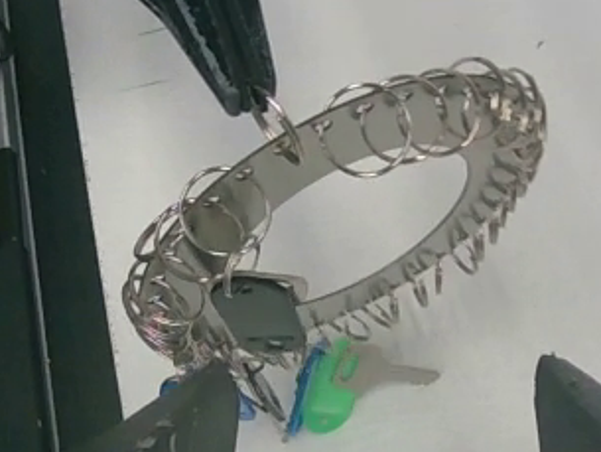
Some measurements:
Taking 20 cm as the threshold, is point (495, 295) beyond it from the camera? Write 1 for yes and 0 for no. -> 1
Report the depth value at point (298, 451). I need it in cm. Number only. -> 35
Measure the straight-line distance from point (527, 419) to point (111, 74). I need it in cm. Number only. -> 31
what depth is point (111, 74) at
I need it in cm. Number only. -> 48
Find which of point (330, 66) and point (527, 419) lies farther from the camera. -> point (330, 66)
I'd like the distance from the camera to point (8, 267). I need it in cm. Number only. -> 41
